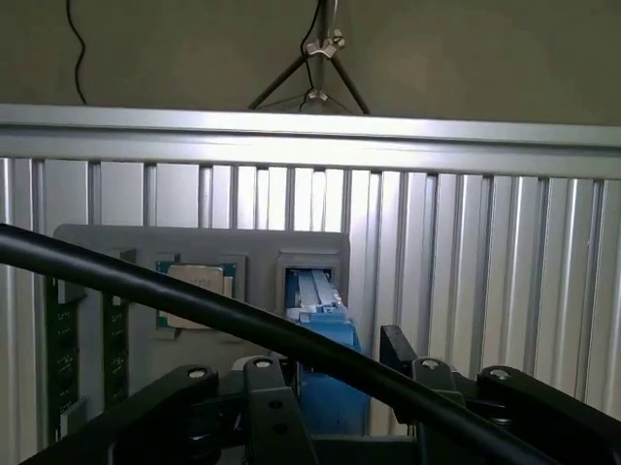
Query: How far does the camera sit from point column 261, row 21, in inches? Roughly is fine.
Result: Approximately 43 inches.
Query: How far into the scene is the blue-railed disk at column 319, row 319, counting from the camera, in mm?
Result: Approximately 117 millimeters.
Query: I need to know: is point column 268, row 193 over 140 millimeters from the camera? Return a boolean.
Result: True
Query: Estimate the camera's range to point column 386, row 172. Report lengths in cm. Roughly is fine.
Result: Approximately 27 centimeters.
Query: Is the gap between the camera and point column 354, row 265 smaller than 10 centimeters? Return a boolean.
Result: False
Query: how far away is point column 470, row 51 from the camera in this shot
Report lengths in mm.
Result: Approximately 1122 millimeters.
